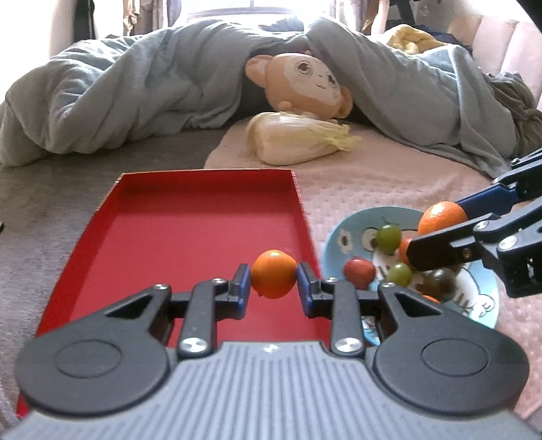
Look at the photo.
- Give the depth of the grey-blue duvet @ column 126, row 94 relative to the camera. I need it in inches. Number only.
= 15.4
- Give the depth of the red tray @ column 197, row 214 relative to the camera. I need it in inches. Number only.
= 12.3
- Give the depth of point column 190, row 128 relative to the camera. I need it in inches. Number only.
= 20.9
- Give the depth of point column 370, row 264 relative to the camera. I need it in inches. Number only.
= 9.1
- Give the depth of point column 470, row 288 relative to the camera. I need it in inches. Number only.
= 8.7
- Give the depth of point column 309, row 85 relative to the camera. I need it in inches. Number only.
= 17.4
